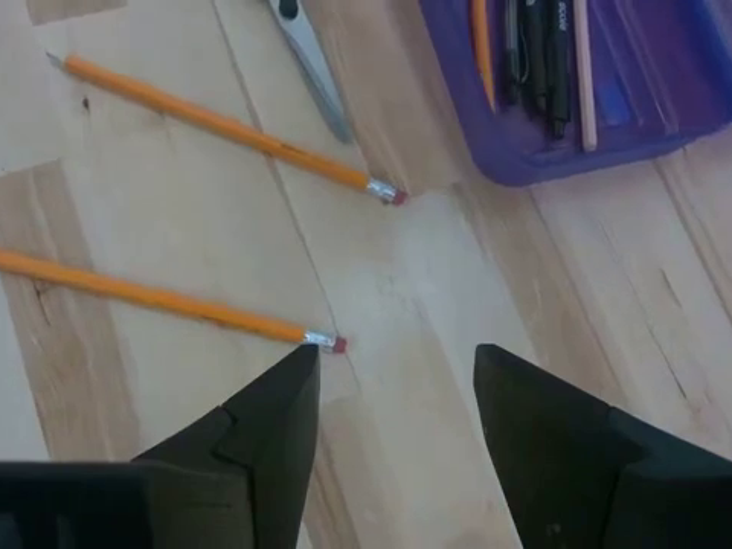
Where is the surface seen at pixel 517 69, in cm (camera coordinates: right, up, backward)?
(8.2, 11.1, -27.1)

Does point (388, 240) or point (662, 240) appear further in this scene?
point (662, 240)

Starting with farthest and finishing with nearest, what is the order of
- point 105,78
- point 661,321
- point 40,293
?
point 661,321
point 105,78
point 40,293

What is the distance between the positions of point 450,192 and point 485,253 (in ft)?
0.119

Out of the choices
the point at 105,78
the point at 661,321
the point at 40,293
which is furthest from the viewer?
the point at 661,321

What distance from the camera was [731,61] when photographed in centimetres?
25.6

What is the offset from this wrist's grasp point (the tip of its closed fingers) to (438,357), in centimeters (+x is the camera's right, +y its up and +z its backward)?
(2.7, -2.0, -12.8)

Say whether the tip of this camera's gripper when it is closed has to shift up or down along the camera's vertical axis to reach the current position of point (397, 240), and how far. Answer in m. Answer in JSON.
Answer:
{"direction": "up", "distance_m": 0.036}

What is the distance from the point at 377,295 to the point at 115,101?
161 millimetres

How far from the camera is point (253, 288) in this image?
230 mm

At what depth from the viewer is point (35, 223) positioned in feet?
0.723

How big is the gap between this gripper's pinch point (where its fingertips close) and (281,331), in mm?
124

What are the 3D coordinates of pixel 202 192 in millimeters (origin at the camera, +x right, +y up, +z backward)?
(-79, 39, -236)

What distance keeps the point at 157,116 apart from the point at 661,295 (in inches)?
10.82

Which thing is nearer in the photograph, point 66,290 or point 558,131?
point 66,290

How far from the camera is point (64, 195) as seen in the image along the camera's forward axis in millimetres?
225

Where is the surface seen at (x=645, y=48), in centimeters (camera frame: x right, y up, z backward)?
(16.3, 13.2, -29.2)

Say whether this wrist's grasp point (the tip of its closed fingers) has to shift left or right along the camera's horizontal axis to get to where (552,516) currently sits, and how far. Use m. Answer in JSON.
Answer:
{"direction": "right", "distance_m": 0.021}

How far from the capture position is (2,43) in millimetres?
237

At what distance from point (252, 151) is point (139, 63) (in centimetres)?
7.4

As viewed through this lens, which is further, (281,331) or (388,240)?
(388,240)

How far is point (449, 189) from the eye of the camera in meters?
0.258

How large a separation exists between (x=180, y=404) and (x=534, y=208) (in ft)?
0.655

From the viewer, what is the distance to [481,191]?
0.261 metres

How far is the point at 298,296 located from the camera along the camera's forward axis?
0.763ft

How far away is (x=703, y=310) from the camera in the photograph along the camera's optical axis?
26.6cm

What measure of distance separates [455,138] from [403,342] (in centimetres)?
11.3
